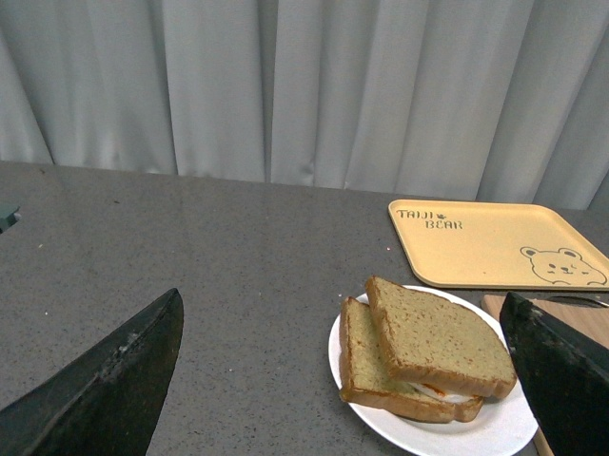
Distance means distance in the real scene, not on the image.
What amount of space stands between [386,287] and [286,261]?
0.633 feet

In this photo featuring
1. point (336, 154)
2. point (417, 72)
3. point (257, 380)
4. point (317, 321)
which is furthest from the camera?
point (336, 154)

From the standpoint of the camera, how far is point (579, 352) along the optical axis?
74mm

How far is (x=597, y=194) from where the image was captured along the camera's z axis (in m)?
0.729

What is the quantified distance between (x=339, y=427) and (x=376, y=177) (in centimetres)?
48.4

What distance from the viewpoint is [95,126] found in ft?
2.400

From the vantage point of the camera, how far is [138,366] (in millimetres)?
76

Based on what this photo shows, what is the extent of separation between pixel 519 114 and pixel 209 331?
2.012ft

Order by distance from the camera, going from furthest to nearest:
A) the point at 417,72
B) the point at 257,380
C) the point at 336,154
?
the point at 336,154, the point at 417,72, the point at 257,380

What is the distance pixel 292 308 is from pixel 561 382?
1.300 ft

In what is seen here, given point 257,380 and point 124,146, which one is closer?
point 257,380

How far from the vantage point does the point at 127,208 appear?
0.646 metres

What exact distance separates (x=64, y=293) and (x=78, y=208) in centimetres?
22.4

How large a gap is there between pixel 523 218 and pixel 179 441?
66.7 centimetres

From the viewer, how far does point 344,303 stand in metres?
0.418

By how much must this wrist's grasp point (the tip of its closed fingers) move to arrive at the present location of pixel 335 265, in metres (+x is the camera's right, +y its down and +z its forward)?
(0.034, 0.027, 0.440)

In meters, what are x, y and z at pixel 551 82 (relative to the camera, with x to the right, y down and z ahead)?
(0.400, -0.245, 0.608)

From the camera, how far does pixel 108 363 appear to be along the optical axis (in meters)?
0.070

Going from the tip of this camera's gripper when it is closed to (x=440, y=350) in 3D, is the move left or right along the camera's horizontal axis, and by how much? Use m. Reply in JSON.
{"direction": "right", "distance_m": 0.110}

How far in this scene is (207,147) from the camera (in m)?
0.718

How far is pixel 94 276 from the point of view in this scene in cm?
49.5

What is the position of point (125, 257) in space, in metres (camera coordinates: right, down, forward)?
(-0.252, 0.034, 0.532)

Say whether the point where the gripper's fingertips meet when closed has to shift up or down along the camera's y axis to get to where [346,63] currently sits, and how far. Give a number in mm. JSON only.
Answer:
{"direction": "up", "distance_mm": 295}

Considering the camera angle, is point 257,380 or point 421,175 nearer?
point 257,380

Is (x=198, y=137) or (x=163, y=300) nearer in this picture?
(x=163, y=300)

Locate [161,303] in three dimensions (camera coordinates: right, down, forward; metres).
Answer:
(-0.034, 0.016, 0.089)

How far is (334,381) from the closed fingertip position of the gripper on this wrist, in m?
0.304
